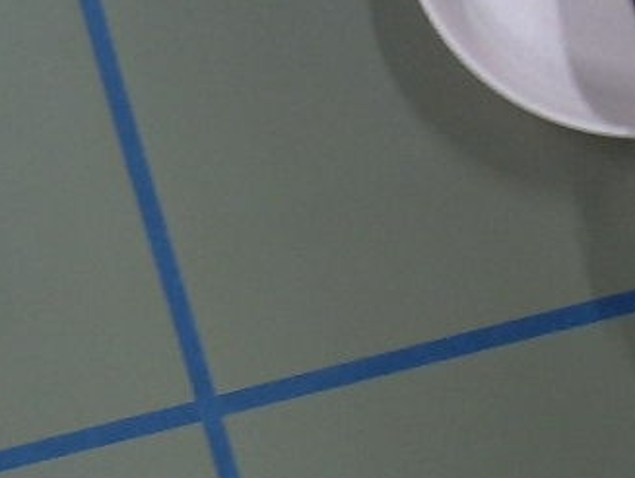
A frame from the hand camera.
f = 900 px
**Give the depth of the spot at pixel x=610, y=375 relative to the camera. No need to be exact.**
Approximately 0.39 m.

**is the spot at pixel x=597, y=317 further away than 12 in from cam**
yes

